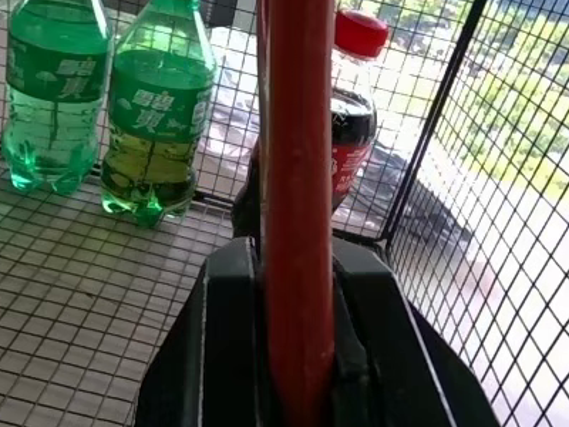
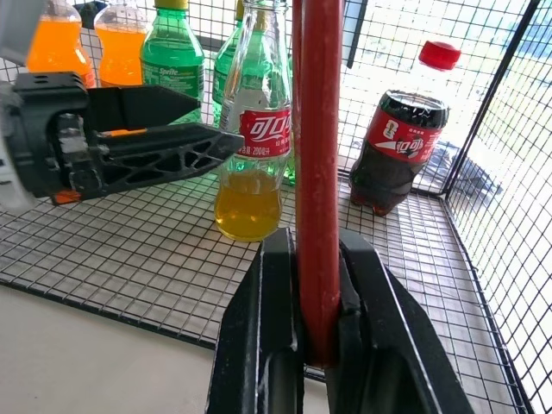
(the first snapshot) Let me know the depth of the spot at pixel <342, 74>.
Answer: Looks like 30.8 cm.
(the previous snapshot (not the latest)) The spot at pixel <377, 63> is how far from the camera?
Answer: Somewhere near 30.6 cm.
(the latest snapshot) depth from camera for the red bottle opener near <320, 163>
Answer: 5.9 cm.
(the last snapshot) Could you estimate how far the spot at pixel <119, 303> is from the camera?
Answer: That's 20.9 cm.
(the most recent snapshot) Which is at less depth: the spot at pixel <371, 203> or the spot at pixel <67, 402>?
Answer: The spot at pixel <67, 402> is closer to the camera.
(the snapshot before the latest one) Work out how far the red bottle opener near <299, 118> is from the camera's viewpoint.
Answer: Its depth is about 6.2 cm.
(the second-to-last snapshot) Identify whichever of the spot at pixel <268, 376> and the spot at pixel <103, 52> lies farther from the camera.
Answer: It's the spot at pixel <103, 52>.
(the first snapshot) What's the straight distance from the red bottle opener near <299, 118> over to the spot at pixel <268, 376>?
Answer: It's about 2.9 cm.
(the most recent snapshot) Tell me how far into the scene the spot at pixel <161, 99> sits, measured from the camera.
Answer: 23.4 cm or so.
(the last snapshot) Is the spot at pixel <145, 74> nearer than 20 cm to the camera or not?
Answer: no
